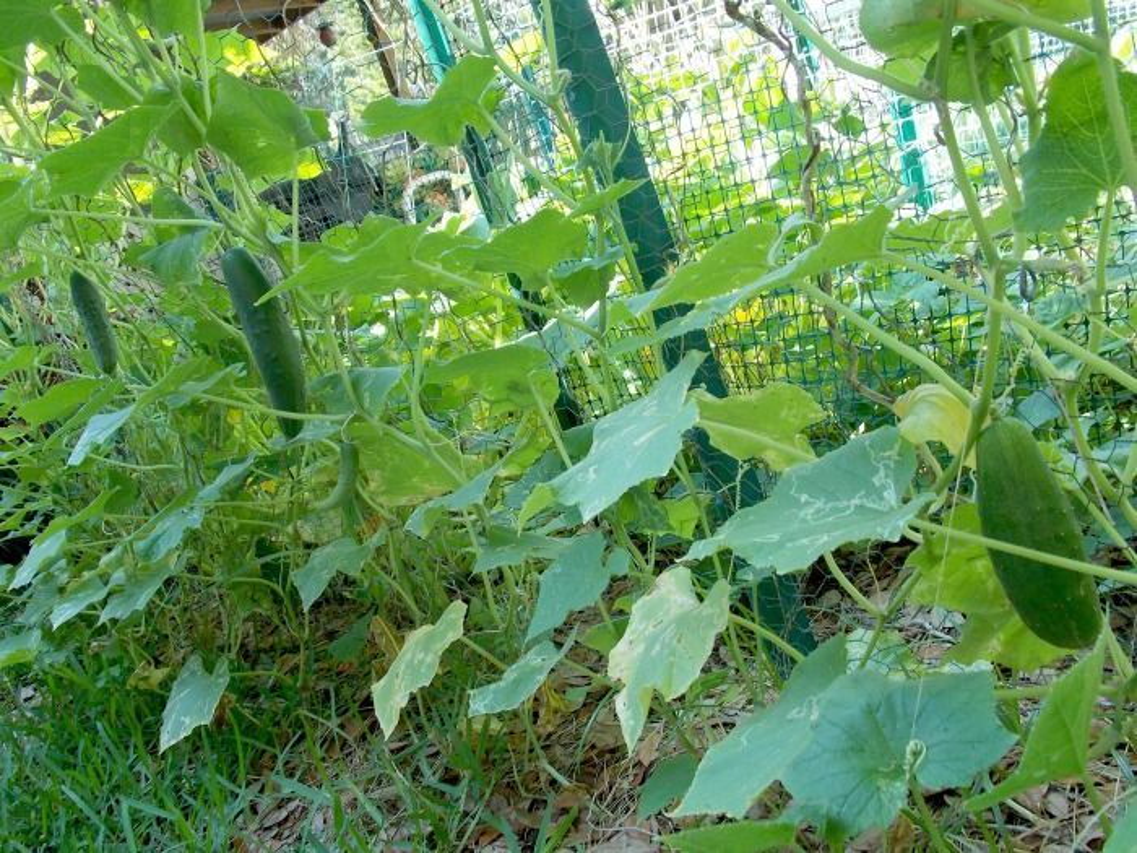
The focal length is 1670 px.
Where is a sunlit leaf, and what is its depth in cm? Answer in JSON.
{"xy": [824, 506], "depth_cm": 116.9}
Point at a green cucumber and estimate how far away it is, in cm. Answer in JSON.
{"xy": [1037, 528], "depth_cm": 114.6}
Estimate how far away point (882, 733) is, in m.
1.128
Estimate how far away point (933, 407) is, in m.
1.243
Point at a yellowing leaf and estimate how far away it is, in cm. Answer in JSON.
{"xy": [665, 645], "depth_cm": 130.7}
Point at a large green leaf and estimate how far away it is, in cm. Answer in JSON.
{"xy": [788, 272], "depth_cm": 112.0}
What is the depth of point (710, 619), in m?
1.286
